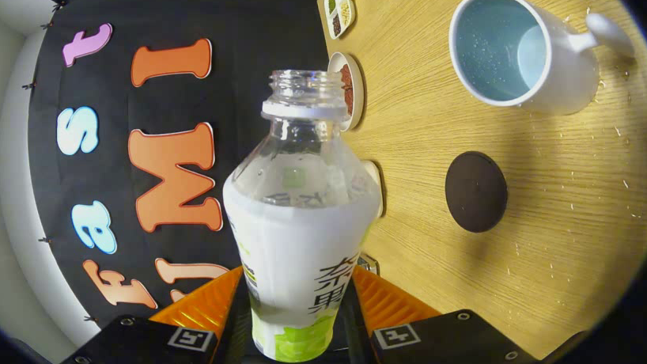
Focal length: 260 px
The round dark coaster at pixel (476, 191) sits 25.9 centimeters from the camera.
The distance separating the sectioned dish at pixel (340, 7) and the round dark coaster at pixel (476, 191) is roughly 56.2 centimeters.
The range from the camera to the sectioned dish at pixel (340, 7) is 49.3 centimeters.
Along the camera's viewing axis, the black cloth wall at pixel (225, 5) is 64.9 centimeters out.
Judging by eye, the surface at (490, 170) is 23.6 centimeters from the camera.
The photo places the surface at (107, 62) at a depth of 60.4 centimeters.
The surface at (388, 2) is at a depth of 32.6 centimeters.
